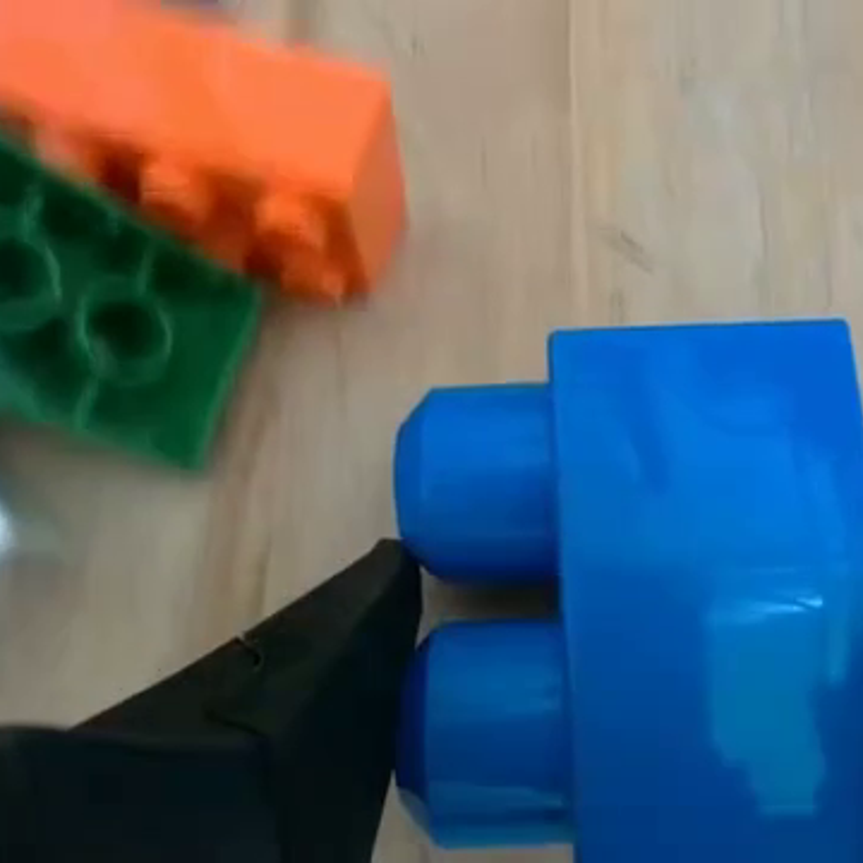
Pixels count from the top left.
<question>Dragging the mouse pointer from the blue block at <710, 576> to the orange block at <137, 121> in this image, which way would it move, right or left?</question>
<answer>left</answer>
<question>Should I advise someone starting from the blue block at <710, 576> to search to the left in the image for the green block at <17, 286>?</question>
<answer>yes</answer>
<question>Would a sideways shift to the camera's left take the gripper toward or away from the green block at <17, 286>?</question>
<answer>toward</answer>
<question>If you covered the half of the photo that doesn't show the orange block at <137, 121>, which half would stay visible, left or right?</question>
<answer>left</answer>
